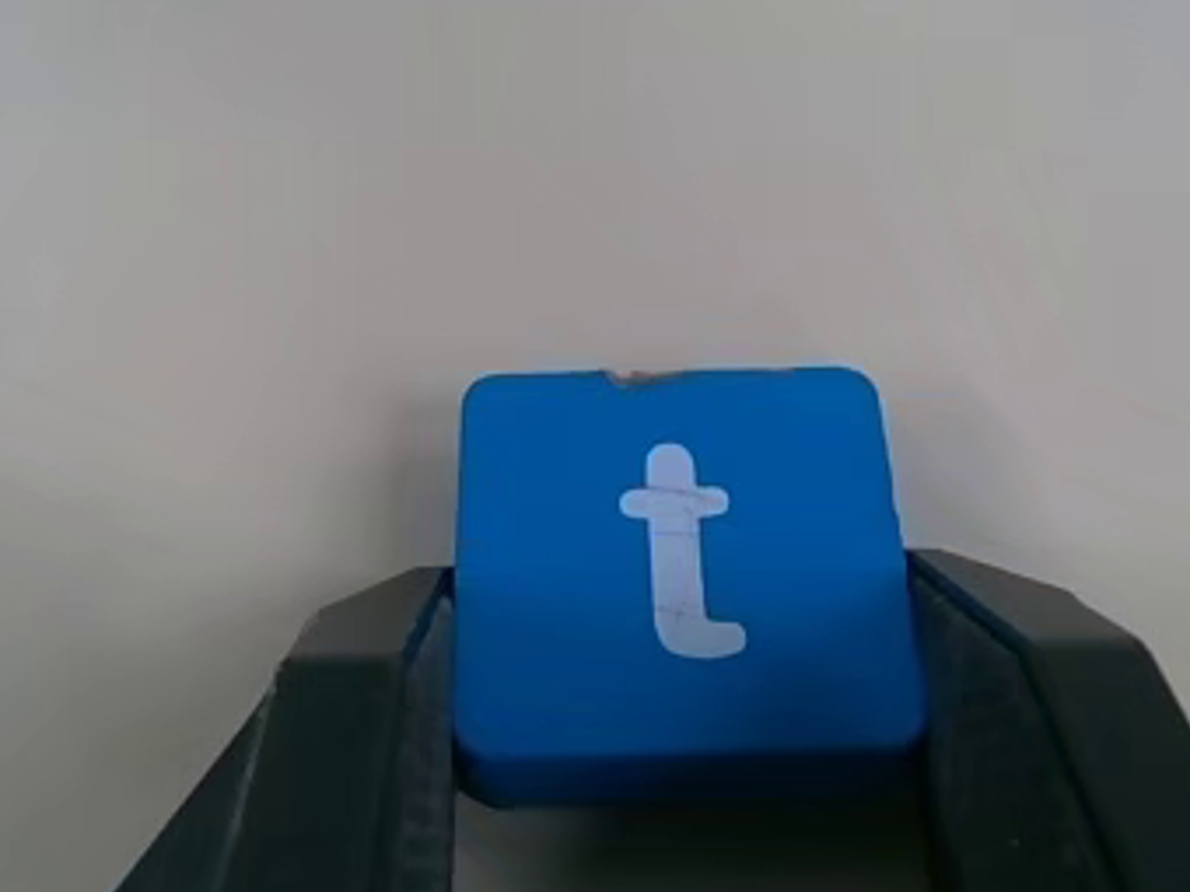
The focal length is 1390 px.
For my lab report, what is the width of the blue block? No need to be exact.
Answer: 31 mm
distance camera the blue block
No need to be exact.
Answer: 93 mm
